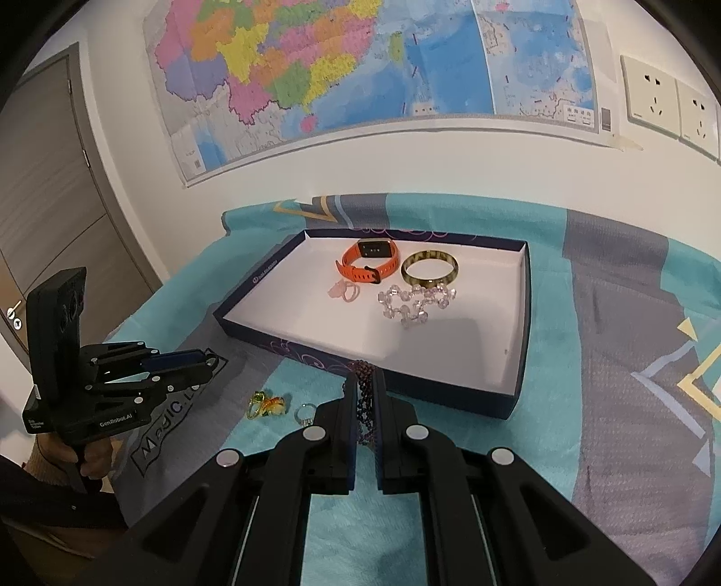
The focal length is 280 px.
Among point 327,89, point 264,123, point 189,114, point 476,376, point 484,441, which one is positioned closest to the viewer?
point 484,441

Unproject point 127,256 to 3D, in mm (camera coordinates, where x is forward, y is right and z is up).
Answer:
(1003, -1192, 281)

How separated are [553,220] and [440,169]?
0.542 feet

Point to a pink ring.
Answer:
(348, 294)

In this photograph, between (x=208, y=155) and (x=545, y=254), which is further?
(x=208, y=155)

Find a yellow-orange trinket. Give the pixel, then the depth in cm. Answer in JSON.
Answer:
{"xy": [271, 404], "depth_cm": 19.6}

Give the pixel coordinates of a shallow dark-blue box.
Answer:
(518, 361)

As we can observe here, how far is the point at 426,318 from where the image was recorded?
242mm

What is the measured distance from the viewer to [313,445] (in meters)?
0.073

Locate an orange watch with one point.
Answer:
(370, 264)

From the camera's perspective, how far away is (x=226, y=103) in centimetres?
38.0

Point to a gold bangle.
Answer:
(429, 269)

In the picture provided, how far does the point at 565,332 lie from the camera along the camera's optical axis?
0.191 m

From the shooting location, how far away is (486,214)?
31.6cm

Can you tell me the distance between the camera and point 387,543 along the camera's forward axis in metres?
0.118

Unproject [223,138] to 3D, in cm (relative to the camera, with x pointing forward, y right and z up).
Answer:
(44.8, -29.5, 36.9)

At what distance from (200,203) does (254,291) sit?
54.4 centimetres

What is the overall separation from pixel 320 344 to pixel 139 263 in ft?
4.655

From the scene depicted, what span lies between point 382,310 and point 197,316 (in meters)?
0.263

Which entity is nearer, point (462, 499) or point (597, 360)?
point (462, 499)

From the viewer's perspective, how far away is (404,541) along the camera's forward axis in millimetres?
117

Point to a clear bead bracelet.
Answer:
(415, 304)

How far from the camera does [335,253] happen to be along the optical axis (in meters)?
0.366
